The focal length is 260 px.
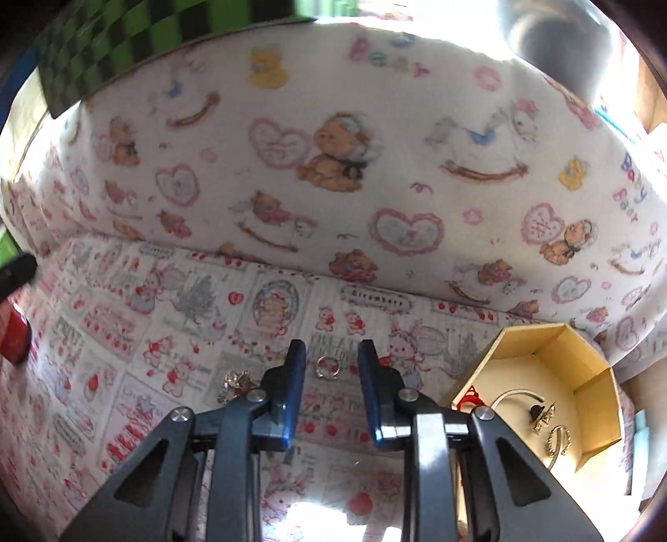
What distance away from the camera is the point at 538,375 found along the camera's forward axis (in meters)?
0.12

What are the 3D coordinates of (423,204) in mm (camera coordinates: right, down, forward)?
(41, -34, 105)

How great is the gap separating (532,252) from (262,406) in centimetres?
14.7

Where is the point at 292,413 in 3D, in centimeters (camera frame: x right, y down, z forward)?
(-1.3, 4.4, 7.5)

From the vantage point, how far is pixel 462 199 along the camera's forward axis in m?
0.10

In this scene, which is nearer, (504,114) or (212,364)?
(504,114)

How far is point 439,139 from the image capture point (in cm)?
7.9

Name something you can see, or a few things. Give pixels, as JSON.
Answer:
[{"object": "octagonal yellow box", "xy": [584, 375]}, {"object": "silver ring", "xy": [326, 367]}]

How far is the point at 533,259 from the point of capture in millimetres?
110

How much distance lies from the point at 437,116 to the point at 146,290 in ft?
0.65

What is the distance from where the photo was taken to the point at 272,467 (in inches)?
3.76

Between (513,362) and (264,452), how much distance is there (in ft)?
0.50

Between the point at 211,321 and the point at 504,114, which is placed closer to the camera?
the point at 504,114

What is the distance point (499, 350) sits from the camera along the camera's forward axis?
117mm

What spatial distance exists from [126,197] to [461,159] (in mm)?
209

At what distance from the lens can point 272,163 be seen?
10.3cm

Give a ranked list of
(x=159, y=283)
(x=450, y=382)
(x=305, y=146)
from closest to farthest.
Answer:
(x=305, y=146) < (x=450, y=382) < (x=159, y=283)

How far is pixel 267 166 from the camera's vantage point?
0.10m
